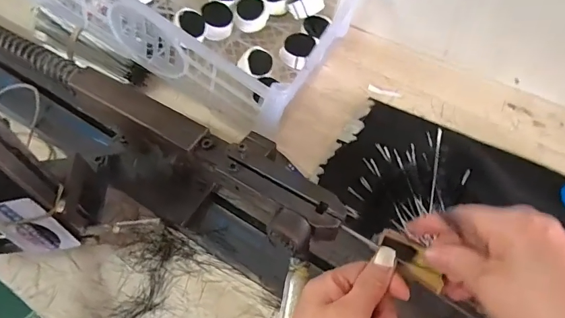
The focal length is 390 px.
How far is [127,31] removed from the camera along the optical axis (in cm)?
50.7

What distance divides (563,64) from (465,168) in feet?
0.680

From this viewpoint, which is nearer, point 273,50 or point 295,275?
point 295,275

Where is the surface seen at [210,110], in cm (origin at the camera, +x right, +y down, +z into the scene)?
(-9.9, -6.7, 54.2)

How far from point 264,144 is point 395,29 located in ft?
1.234

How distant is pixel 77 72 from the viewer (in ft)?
1.328

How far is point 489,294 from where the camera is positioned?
0.231 metres

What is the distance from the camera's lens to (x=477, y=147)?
0.512 meters

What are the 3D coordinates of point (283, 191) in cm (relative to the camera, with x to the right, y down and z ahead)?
(0.0, 2.7, 31.8)

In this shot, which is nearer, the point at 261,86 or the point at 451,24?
the point at 261,86

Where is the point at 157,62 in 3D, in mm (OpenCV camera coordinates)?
(-167, -128, 528)

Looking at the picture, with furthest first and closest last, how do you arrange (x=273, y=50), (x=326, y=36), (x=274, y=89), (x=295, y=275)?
(x=273, y=50)
(x=326, y=36)
(x=274, y=89)
(x=295, y=275)

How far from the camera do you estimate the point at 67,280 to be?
0.447 meters

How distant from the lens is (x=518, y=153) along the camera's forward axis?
51.2cm

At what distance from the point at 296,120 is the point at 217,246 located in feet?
0.713

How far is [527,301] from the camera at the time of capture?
0.217 metres

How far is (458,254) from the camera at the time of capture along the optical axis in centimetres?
27.1

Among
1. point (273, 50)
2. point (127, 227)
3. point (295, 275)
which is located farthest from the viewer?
point (273, 50)

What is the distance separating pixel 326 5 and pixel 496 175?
34.8cm

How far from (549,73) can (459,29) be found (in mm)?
133

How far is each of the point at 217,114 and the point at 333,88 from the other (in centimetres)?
17.4

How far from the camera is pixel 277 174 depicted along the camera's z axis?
32.7 centimetres

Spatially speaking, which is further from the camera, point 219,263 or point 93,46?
point 93,46
